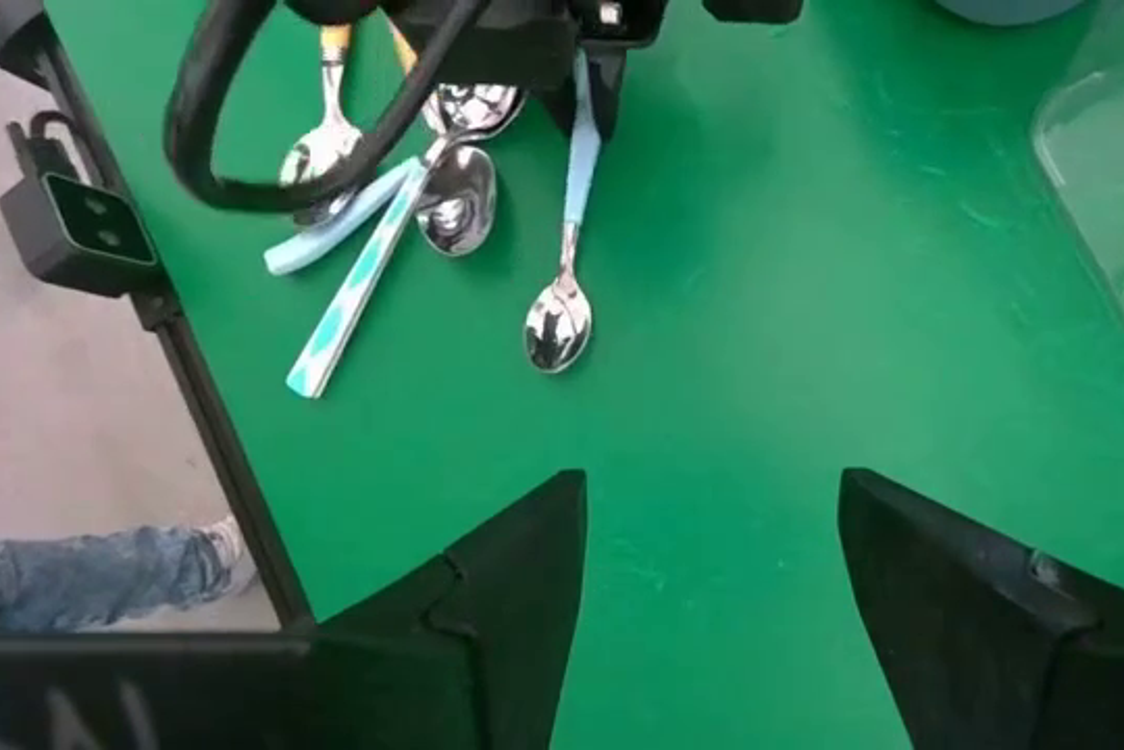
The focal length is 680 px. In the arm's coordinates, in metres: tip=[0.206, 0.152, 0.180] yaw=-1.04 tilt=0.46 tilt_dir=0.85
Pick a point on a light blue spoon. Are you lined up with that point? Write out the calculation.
Light blue spoon: at (567, 236)
Where the gripper would land: (734, 453)
Offset right in the picture ≈ -0.074 m
Offset up in the picture ≈ 0.097 m
Picture right, in the arm's axes = (cos(yaw), sin(yaw)) = (cos(-1.04), sin(-1.04)) = (0.506, -0.862)
Picture up, in the arm's axes = (-sin(yaw), cos(yaw)) = (0.862, 0.506)
Move = offset right × picture right + offset up × picture up = -0.074 × (0.506, -0.862) + 0.097 × (0.862, 0.506) = (0.046, 0.113) m
Goal = tip + move = (0.206, 0.152) + (0.046, 0.113) = (0.252, 0.265) m
Length of the move = √(0.046² + 0.113²) = 0.122 m
Lined up (within 0.02 m)? 0.122 ≥ 0.02, so no
